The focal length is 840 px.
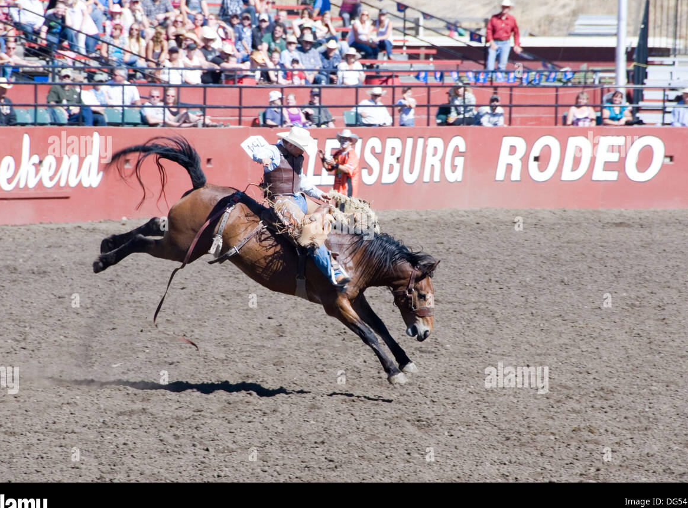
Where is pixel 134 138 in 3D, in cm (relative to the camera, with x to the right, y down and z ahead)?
(-348, -191, 1397)

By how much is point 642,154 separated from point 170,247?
11043mm

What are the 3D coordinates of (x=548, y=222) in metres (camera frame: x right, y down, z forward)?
(3.50, -0.54, 14.45)

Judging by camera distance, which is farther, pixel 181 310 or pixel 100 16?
pixel 100 16

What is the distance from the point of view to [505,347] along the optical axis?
27.9 feet

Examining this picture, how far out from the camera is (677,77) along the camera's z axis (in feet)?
65.5

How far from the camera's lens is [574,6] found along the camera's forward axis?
33777 millimetres

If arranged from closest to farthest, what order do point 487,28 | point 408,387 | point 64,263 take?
1. point 408,387
2. point 64,263
3. point 487,28

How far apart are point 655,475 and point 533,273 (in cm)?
551

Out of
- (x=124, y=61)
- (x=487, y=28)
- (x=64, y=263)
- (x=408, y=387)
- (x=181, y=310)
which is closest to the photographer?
(x=408, y=387)

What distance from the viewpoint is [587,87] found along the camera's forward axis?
15.3 meters

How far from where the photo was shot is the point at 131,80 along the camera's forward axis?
51.1 ft

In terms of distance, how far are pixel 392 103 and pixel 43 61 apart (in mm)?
6725

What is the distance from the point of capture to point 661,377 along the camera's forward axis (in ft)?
25.3

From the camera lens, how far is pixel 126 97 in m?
14.4

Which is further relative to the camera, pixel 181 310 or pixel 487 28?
pixel 487 28

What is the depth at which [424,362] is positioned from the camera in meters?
8.12

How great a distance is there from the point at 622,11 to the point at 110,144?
10.6 metres

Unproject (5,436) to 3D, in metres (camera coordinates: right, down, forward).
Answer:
(-2.53, 1.36, 6.29)

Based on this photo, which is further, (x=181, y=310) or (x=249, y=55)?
(x=249, y=55)

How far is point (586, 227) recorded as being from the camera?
14.1 meters

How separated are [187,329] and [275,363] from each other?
1.38m

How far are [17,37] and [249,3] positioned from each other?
5.65 m
